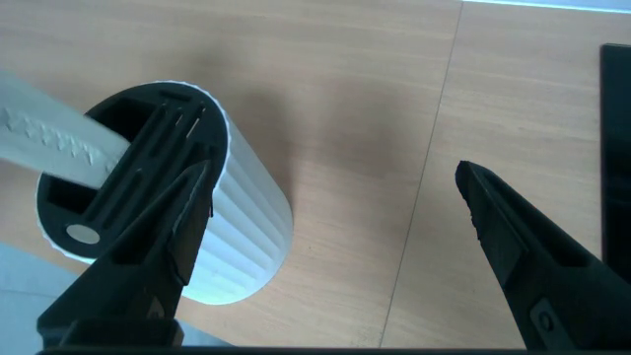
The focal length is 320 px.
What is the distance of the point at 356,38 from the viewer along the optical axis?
0.568 m

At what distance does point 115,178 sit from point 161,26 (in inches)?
23.64

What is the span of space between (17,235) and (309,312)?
0.480 m

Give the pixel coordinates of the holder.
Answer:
(227,236)

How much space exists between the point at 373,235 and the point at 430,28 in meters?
0.362

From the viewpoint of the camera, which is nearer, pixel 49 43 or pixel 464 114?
pixel 464 114

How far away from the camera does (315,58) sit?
57.1 cm

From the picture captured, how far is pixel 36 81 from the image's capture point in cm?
68.0

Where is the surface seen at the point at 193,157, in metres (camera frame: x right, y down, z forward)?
(-0.091, -0.014, 0.242)

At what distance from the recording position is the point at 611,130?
40.9cm

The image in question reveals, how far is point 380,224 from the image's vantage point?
16.47 inches

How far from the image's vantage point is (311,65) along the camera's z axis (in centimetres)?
56.5

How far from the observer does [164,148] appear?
0.241 metres

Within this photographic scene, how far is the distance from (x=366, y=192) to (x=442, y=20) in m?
0.326

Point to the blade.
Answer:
(59,138)

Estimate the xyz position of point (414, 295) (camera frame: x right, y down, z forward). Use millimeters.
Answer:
(116, 138, 374)

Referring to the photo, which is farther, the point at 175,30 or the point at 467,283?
the point at 175,30

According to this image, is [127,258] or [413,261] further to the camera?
[413,261]

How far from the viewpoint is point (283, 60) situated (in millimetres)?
583
